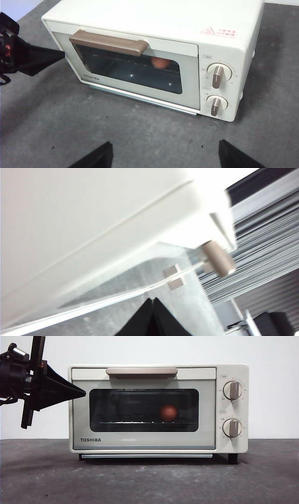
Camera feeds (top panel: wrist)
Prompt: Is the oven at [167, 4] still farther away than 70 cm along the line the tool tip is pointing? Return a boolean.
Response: False

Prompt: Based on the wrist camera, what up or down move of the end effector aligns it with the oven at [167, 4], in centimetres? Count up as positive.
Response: +7.4

